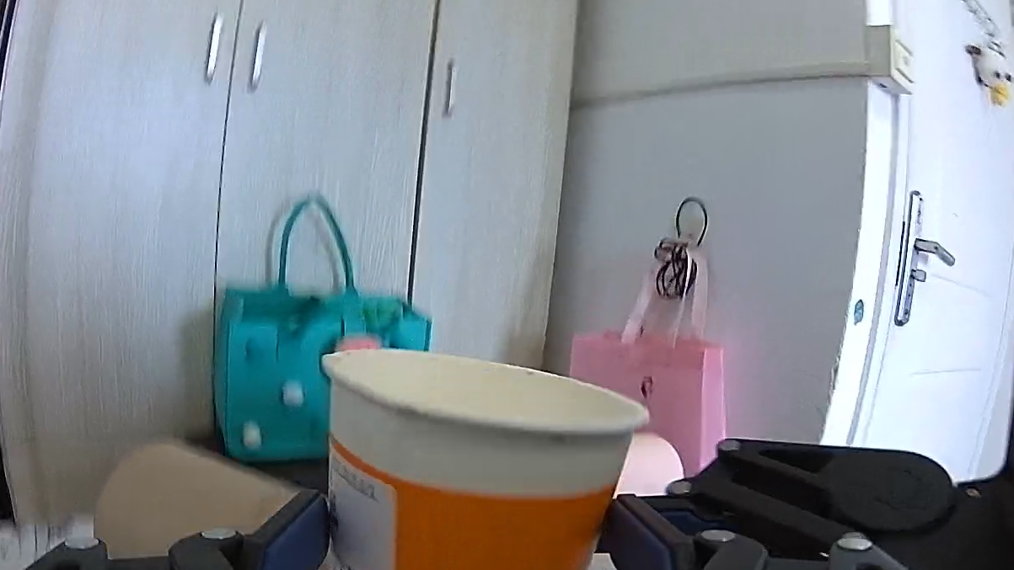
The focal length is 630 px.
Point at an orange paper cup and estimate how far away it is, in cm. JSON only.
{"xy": [471, 477], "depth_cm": 12.3}
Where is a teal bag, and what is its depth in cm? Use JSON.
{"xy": [270, 386], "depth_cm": 79.0}
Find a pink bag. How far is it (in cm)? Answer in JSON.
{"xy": [673, 371], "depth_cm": 96.9}
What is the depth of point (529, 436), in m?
0.12
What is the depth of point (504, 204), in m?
1.18
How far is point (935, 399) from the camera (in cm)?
96.7
